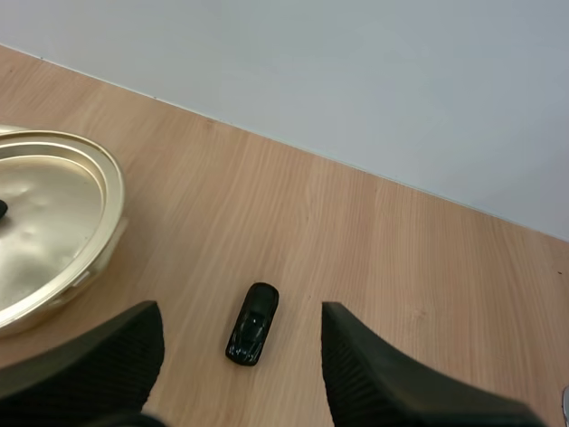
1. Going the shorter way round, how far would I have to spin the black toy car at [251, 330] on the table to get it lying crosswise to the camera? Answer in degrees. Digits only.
73
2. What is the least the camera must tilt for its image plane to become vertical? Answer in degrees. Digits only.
53
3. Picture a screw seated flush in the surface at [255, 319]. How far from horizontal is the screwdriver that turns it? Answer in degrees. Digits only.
80
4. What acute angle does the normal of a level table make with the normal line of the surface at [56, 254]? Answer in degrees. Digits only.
14
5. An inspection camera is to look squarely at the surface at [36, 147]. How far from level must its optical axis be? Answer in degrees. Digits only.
73
